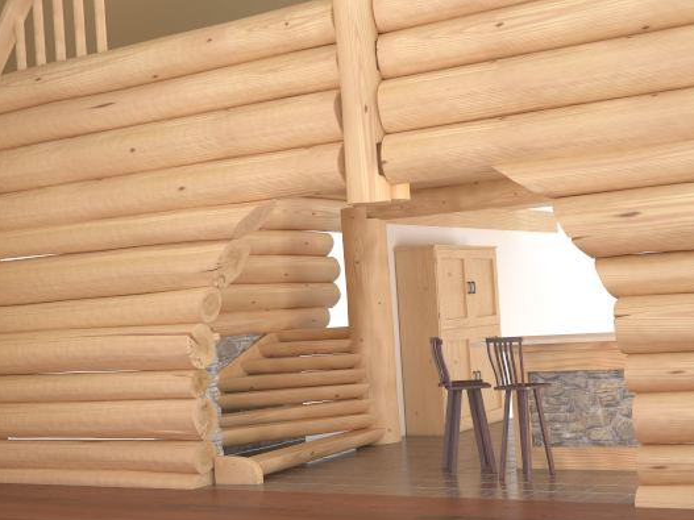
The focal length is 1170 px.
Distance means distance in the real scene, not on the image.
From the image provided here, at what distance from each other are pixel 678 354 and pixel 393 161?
2959 mm

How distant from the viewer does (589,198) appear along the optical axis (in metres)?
9.31

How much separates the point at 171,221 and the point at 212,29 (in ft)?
6.25

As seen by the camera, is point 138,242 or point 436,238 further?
point 436,238

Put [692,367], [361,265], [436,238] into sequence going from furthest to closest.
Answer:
[436,238]
[361,265]
[692,367]

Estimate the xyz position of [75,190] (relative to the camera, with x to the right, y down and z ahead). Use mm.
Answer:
(-2838, -727, 12289)

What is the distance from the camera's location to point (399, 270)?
15.0 m

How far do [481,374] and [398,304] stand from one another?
1.62 meters

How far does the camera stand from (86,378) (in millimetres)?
12238

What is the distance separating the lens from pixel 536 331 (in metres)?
18.7

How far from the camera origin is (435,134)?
10.0 meters

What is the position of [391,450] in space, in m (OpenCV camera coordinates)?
(0.52, 2.20, 13.39)

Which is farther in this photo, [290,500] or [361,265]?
[361,265]

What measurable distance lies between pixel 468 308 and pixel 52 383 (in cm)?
560

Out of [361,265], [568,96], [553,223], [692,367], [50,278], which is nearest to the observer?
[692,367]

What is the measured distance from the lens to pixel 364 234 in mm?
14276

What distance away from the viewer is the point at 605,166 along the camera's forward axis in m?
9.20

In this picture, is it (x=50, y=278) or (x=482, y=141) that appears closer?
(x=482, y=141)

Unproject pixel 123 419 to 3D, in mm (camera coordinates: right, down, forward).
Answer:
(-2285, 1628, 11876)

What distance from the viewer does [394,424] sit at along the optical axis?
1423 cm

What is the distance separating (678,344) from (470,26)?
3158 millimetres

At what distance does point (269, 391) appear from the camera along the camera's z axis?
1368 cm

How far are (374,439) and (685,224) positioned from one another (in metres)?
6.10
